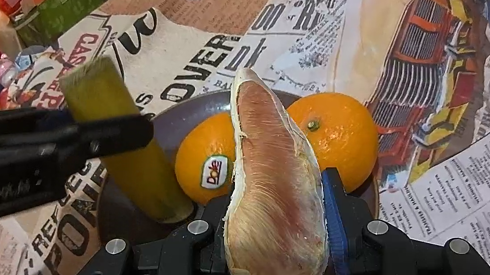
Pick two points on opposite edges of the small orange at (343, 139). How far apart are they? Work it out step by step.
Real span ≈ 5.8 cm
Opposite edges: (318, 94), (366, 178)
Span in the image = sqrt((366 - 318)^2 + (178 - 94)^2) = 97 px
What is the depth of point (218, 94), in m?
0.235
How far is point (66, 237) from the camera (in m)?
0.158
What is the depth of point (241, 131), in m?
0.109
